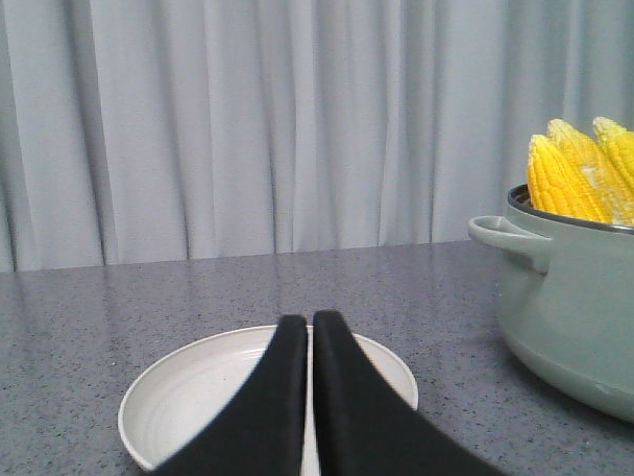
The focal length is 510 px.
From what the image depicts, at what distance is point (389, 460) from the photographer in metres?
0.066

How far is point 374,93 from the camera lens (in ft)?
2.409

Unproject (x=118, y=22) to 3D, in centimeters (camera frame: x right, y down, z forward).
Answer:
(-25.8, -28.0, 66.5)

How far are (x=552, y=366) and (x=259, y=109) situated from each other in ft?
1.686

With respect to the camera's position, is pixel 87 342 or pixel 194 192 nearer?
pixel 87 342

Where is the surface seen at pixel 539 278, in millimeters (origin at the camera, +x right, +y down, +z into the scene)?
(149, 27, 354)

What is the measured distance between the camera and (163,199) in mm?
736

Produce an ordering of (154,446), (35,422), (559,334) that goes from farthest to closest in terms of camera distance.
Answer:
(35,422) → (559,334) → (154,446)

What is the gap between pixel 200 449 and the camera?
6.9 centimetres

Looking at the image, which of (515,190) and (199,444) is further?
(515,190)

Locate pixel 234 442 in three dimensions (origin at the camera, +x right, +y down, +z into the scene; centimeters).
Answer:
(-1.1, 2.7, 7.1)

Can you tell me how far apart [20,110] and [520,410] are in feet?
2.225

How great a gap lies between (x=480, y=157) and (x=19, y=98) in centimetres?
64.0

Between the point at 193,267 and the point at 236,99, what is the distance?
240 mm

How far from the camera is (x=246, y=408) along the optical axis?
0.261 feet

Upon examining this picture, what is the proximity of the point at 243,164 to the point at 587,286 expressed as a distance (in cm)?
51.0

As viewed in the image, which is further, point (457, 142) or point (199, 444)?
point (457, 142)

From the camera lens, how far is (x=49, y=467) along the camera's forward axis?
32.8 cm

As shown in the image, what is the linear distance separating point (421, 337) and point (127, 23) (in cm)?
53.9

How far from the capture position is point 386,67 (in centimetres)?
71.8

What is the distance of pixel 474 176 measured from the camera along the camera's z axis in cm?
77.5

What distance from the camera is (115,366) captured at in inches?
17.70

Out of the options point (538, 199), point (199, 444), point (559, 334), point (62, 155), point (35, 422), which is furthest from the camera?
point (62, 155)
